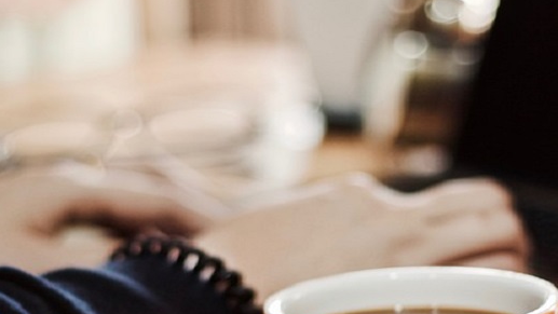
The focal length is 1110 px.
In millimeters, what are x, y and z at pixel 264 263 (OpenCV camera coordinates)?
(-8, 59, 618)

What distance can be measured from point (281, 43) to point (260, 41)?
184 millimetres

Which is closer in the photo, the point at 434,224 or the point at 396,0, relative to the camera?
the point at 434,224

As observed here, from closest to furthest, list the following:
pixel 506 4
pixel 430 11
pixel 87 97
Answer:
pixel 506 4
pixel 430 11
pixel 87 97

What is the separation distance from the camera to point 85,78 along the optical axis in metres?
2.05

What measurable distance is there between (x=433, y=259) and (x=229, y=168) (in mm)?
655

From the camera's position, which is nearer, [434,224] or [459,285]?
[459,285]

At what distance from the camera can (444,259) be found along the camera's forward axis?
2.04ft

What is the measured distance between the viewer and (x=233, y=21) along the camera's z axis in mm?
3212

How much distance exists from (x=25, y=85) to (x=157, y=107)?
574mm

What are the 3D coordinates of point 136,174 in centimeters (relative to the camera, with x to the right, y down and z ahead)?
(-11, 1, 88)

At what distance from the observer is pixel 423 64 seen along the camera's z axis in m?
1.19

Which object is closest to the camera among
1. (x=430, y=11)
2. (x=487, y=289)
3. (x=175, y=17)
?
(x=487, y=289)

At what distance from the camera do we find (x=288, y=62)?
7.05 ft

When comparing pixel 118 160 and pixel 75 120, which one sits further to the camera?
pixel 75 120

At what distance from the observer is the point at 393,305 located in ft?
1.60

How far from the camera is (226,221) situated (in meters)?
0.66

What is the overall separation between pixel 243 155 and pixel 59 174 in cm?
53

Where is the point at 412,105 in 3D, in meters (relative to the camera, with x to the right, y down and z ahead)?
(0.15, -0.06, 1.21)

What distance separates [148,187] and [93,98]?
0.96 m

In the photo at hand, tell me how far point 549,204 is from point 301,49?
1.96ft

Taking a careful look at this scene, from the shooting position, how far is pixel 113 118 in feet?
4.69

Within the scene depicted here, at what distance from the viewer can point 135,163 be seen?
1.21 m
